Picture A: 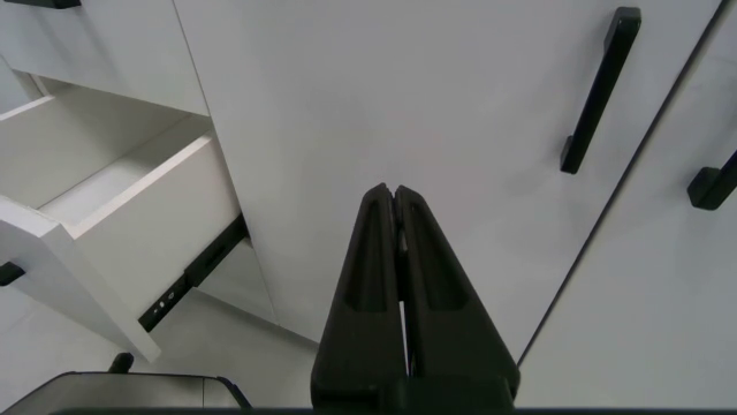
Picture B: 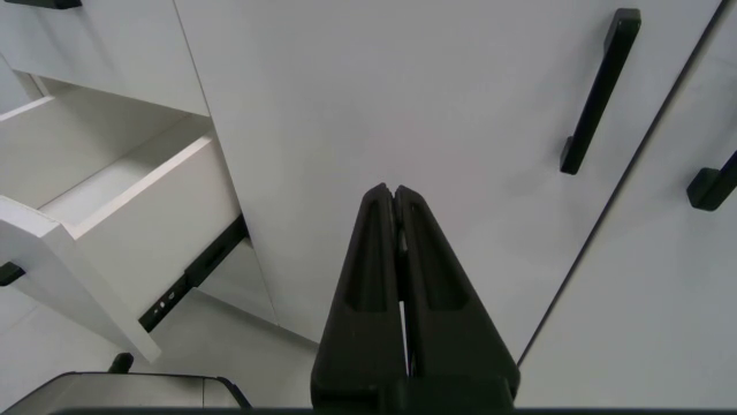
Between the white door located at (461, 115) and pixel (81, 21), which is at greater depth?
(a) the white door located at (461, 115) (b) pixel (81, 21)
(b) pixel (81, 21)
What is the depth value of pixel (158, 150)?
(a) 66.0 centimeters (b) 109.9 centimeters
(a) 66.0 centimeters
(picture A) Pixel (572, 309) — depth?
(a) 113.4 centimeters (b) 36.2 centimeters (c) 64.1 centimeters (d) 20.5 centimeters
(b) 36.2 centimeters
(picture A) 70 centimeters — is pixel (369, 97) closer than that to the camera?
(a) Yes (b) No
(a) Yes
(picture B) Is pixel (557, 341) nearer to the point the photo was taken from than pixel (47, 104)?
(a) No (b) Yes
(b) Yes
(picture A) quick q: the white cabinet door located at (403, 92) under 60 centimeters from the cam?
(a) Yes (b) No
(a) Yes
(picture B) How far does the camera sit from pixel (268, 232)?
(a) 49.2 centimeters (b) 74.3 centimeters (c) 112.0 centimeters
(a) 49.2 centimeters
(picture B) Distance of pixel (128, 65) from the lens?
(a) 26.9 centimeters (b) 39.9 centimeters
(b) 39.9 centimeters
